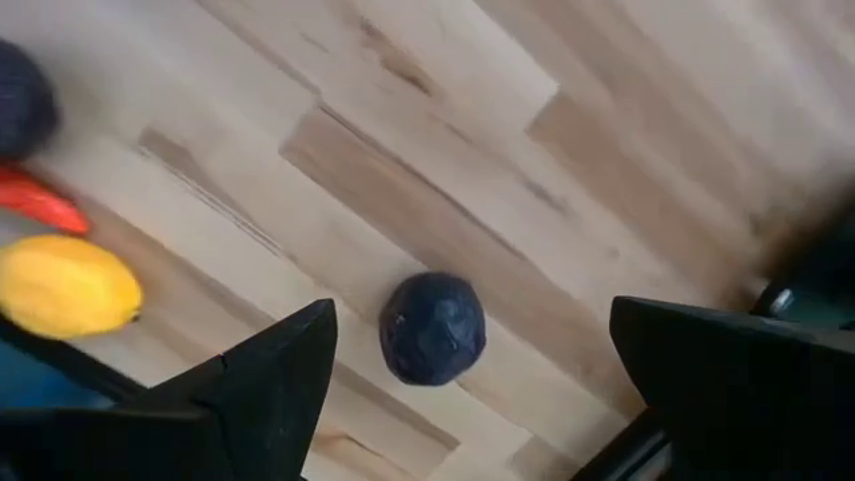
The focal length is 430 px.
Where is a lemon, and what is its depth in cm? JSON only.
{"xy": [70, 287], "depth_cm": 22.7}
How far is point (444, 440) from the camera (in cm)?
31.4
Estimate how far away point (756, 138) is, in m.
0.26
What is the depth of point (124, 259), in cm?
25.9
